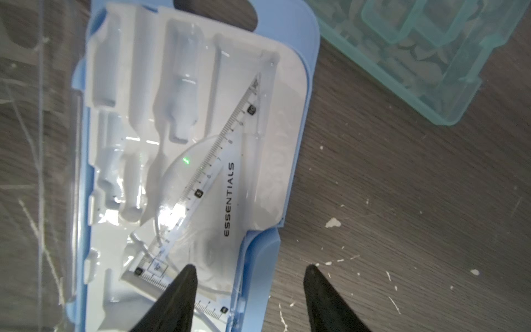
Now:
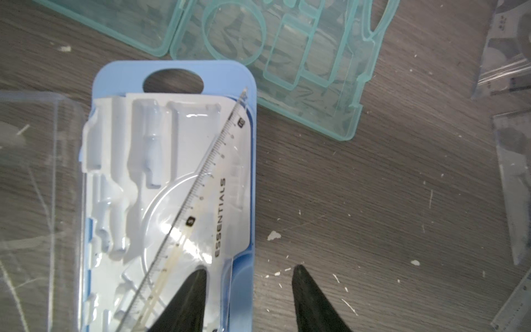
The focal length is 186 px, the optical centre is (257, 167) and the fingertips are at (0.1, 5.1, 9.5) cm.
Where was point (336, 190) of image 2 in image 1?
[414, 182]
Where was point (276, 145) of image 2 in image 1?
[358, 115]
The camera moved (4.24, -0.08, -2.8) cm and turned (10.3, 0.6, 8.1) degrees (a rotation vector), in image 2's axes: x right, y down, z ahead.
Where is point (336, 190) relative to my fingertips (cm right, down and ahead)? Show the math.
In image 1: (414, 182)
Lens distortion: small
Corrected for the turn = (414, 182) rotated by (-10.3, -0.6, -8.1) degrees = (417, 193)
Parallax in x = 417 - 336 = 81 px
Pixels from centre = 417 - 257 = 160 px
Depth = (focal length · move right - pixels from centre · move ahead) / parallax = (186 · 4.24 - 160 · (-2.8)) / 81 = (788.64 - (-448)) / 81 = 1236.64 / 81 = 15.3 cm
Right of the camera = (x - centre x) · depth / focal length = (336 - 257) · 15.3 / 186 = 6.5 cm
Down from the camera = (y - centre y) · depth / focal length = (190 - 167) · 15.3 / 186 = 1.9 cm
Offset = (right, down, depth) - fingertips = (6.5, 1.9, 15.3) - (0.1, 5.1, 9.5) = (6.4, -3.2, 5.8) cm
Would closing now pinch that exact spot? no
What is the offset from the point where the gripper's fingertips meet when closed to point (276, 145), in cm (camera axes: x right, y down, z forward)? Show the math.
In image 1: (358, 115)
Lens distortion: small
Corrected for the turn = (358, 115) rotated by (-10.3, -0.6, -8.1) degrees = (346, 137)
Parallax in x = 346 - 276 = 70 px
Pixels from centre = 346 - 257 = 89 px
Depth = (focal length · move right - pixels from centre · move ahead) / parallax = (186 · 4.24 - 89 · (-2.8)) / 70 = (788.64 - (-249.2)) / 70 = 1037.84 / 70 = 14.8 cm
Right of the camera ≈ 1.6 cm
Down from the camera ≈ -1.6 cm
Offset = (right, down, depth) - fingertips = (1.6, -1.6, 14.8) - (0.1, 5.1, 9.5) = (1.5, -6.7, 5.3) cm
Would closing now pinch that exact spot? no
